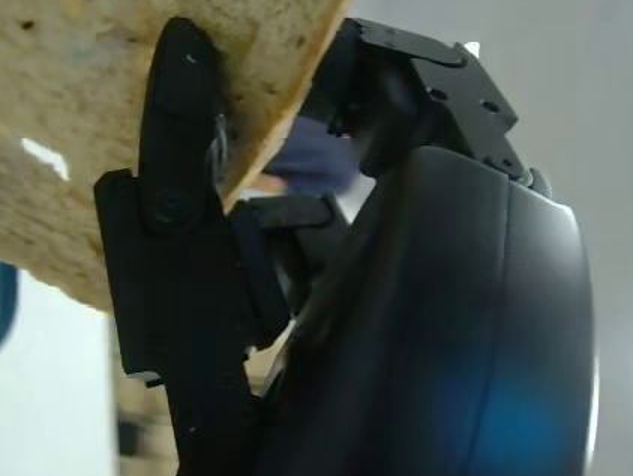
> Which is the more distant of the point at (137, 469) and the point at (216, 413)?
the point at (137, 469)
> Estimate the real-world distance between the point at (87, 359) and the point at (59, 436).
9.5 centimetres
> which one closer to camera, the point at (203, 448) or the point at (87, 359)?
the point at (203, 448)
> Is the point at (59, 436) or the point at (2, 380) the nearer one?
the point at (2, 380)
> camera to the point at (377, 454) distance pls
5.2 centimetres
